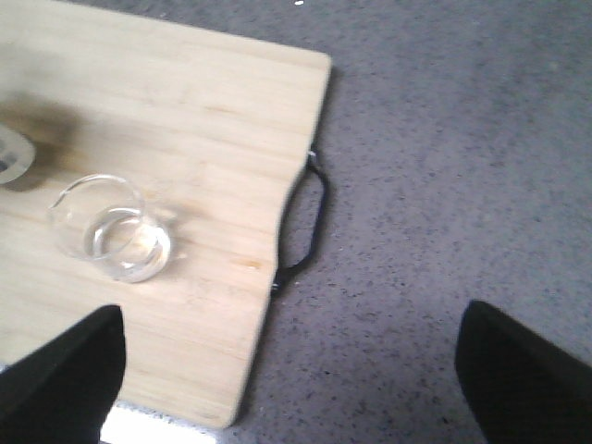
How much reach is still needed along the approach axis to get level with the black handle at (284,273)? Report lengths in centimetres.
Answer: Approx. 15.7 centimetres.
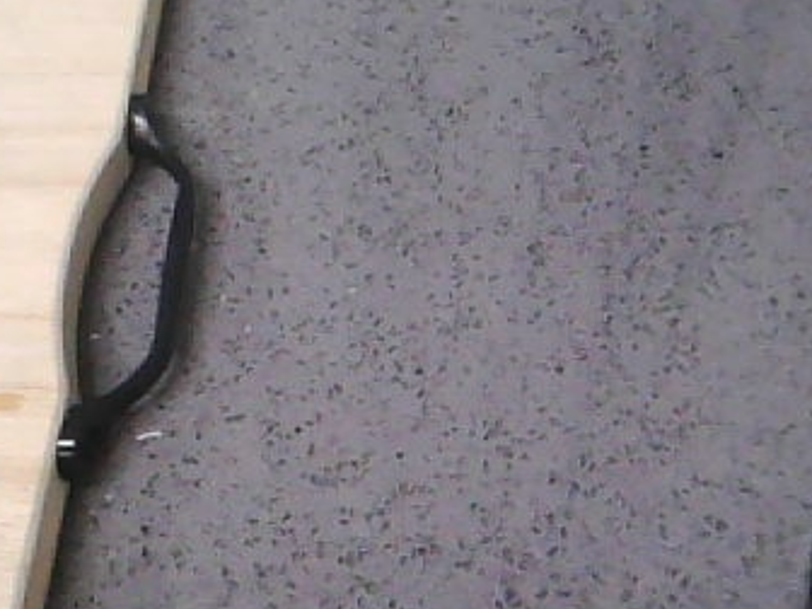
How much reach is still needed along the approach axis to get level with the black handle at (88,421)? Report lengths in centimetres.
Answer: Approx. 14.2 centimetres.
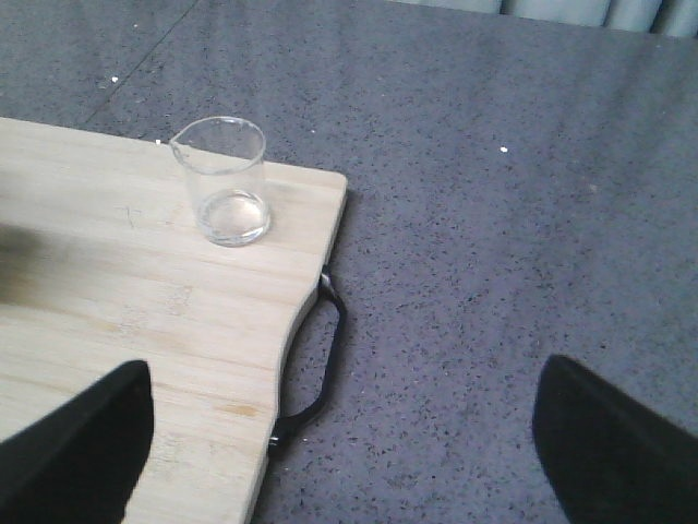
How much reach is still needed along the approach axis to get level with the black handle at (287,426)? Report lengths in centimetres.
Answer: Approx. 10.6 centimetres.
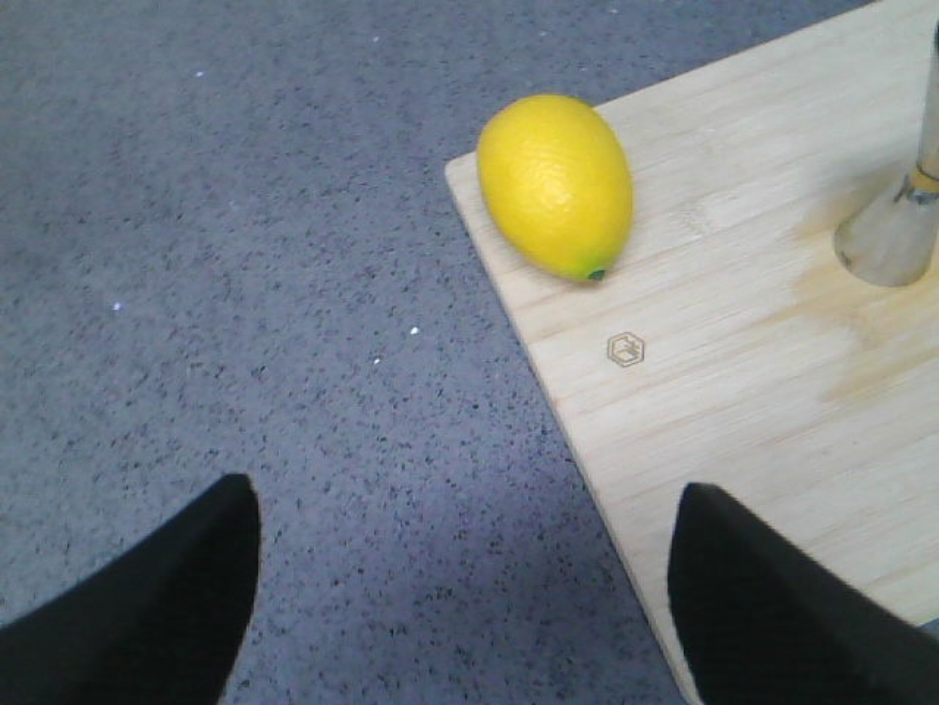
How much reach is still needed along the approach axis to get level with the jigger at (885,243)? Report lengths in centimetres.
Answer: Approx. 20.6 centimetres.
